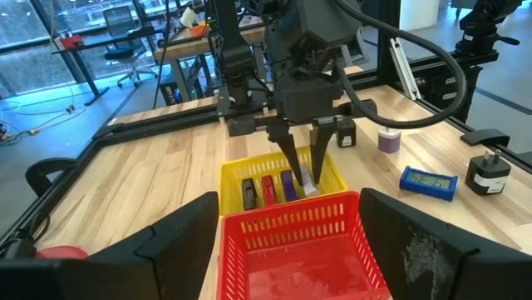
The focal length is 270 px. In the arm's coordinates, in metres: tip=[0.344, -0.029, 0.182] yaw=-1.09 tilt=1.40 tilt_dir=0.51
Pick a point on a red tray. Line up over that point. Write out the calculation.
Red tray: at (291, 242)
Where the gripper would land: below the image
Offset right in the image: about -0.017 m
Offset up in the image: about 0.138 m
Image right, in the arm's axes = (cos(yaw), sin(yaw)) = (cos(-1.09), sin(-1.09)) = (0.462, -0.887)
Image up, in the arm's axes = (-sin(yaw), cos(yaw)) = (0.887, 0.462)
Move = offset right * image right + offset up * image up = -0.017 * (0.462, -0.887) + 0.138 * (0.887, 0.462) = (0.115, 0.079) m
New position = tip + move = (0.344, -0.029) + (0.115, 0.079) = (0.459, 0.050) m
Distance to move = sqrt(0.115^2 + 0.079^2) = 0.140 m
Lined up before moving (within 0.02 m)? 0.140 >= 0.02, so no
